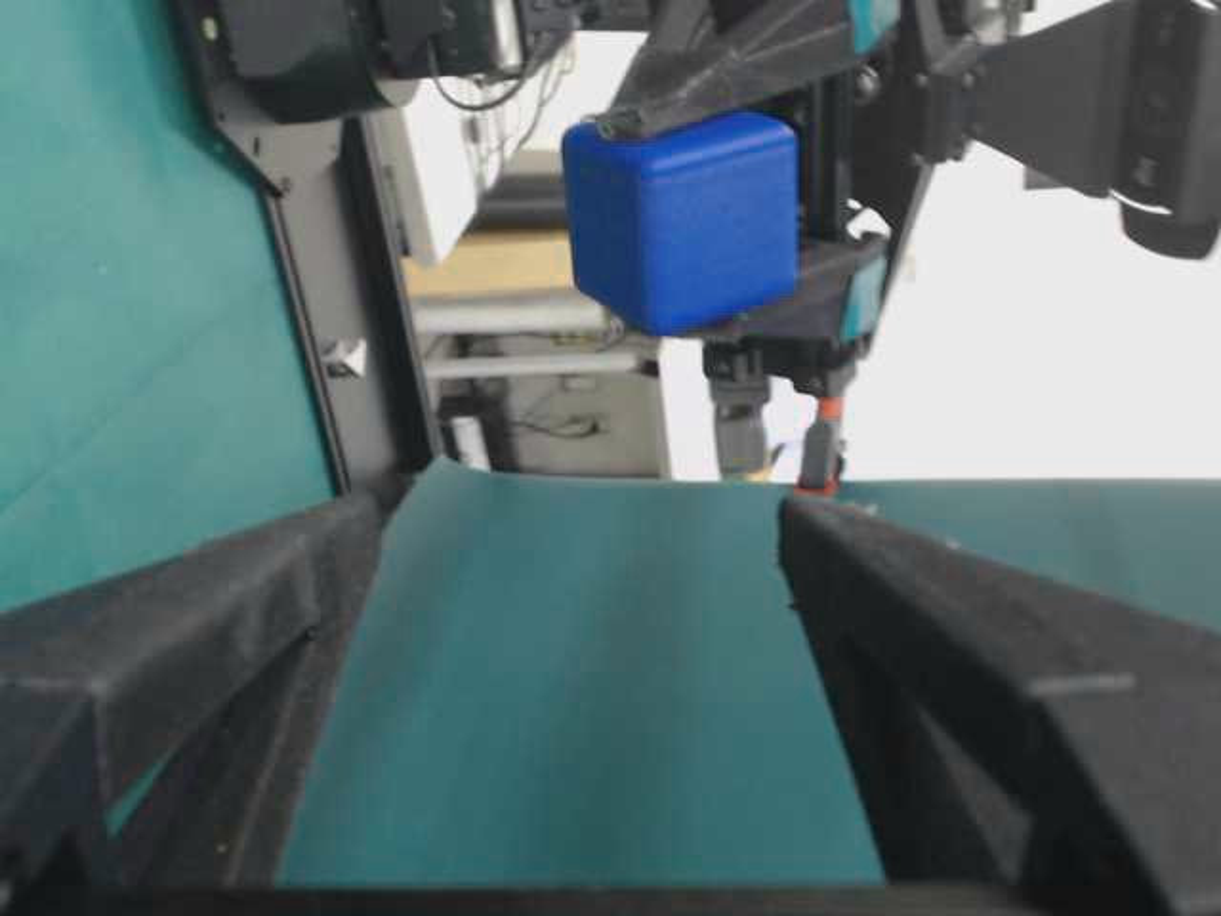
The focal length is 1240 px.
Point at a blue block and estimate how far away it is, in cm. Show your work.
Location: (683, 214)
Edges: (571, 233), (798, 217)
Apparent size = √((798 - 571)² + (233 - 217)²) = 228 px
Physical size ≈ 5.0 cm
Distance from the camera = focal length × physical size / apparent size = 1240 × 5.0 / 228 = 27.2 cm
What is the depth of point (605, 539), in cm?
78.6
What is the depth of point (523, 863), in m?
0.59
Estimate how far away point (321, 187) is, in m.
0.74
